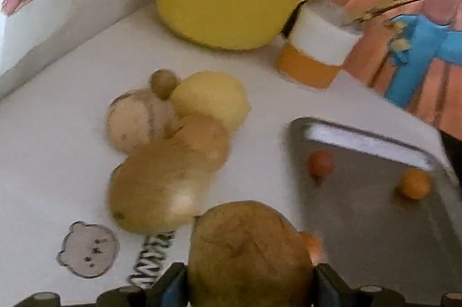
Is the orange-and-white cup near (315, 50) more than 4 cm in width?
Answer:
yes
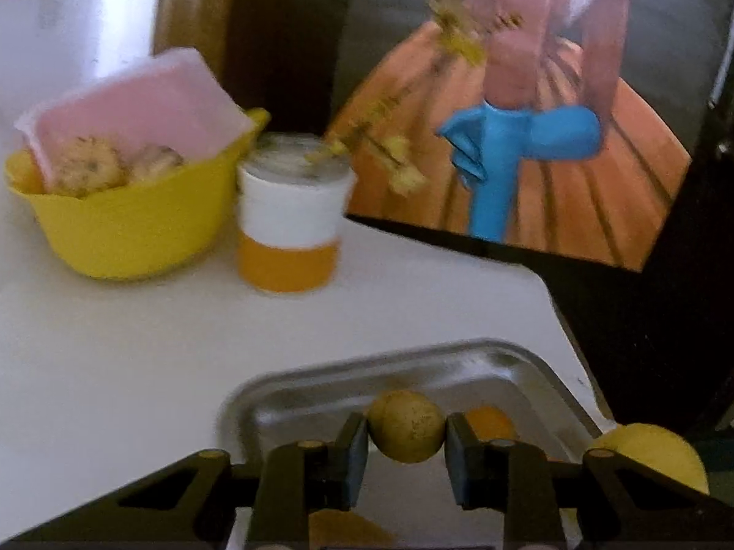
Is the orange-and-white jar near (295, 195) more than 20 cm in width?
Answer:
no
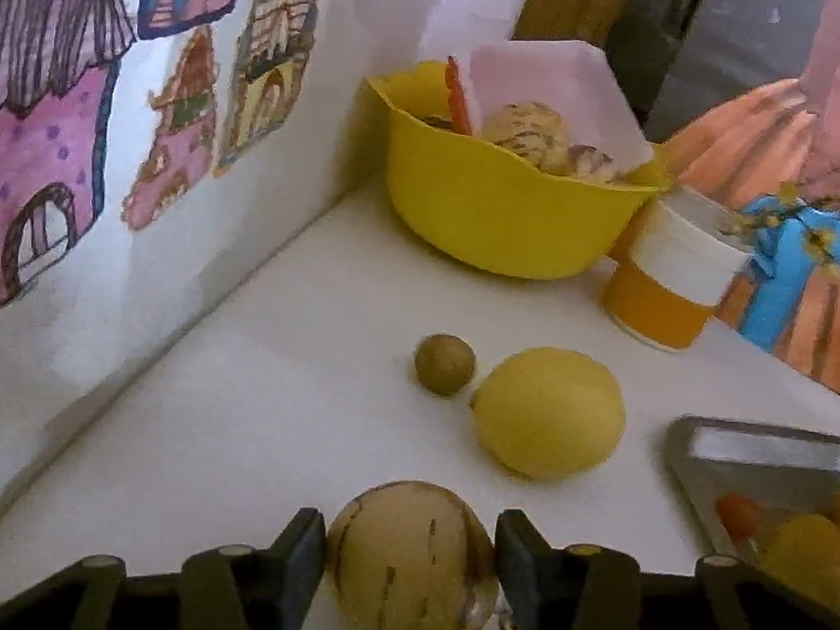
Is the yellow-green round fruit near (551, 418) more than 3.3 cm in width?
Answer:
yes
